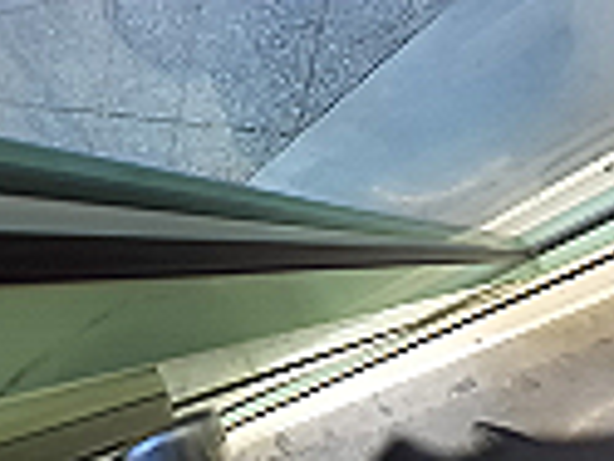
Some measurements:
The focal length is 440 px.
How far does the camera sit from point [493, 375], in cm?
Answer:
91.0 centimeters
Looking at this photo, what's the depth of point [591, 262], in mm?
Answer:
745 millimeters
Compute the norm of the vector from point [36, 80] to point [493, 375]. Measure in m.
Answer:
1.602 meters
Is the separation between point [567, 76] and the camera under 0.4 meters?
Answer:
No
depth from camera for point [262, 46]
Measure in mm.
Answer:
1089 millimeters
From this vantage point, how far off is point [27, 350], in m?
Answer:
0.152 meters
